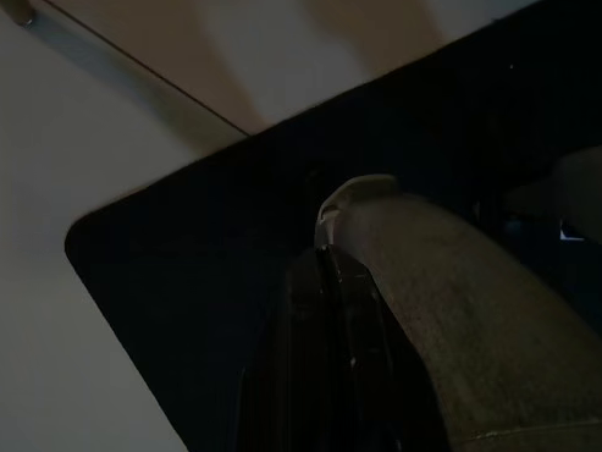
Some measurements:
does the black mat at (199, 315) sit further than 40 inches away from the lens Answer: No
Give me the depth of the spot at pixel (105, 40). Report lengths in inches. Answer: Around 22.8 inches
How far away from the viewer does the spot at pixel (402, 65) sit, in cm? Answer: Around 62.5 centimetres
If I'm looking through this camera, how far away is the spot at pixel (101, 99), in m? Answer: Around 0.594 metres
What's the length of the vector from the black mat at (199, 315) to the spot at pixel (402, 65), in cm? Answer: Around 41.6 centimetres
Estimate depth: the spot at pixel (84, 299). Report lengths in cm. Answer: Around 63.9 centimetres
